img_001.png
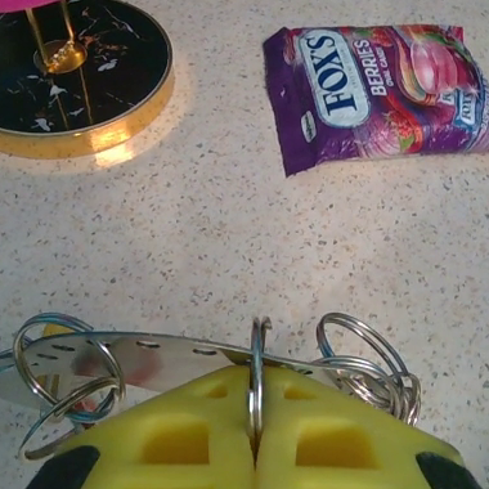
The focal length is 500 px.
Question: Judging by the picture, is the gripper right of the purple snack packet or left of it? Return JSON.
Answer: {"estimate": "left"}

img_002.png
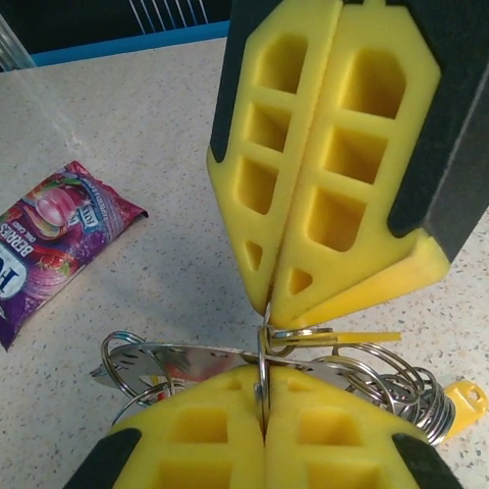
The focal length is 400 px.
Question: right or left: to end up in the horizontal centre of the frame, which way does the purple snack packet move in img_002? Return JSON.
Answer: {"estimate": "right"}

